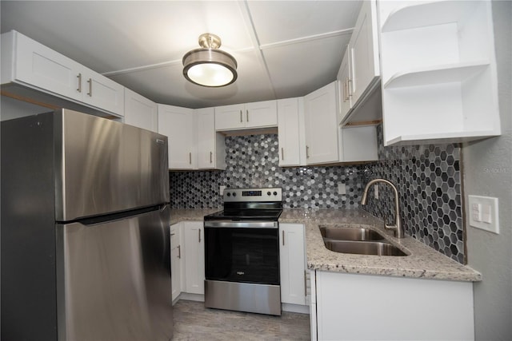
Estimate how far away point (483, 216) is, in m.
0.73
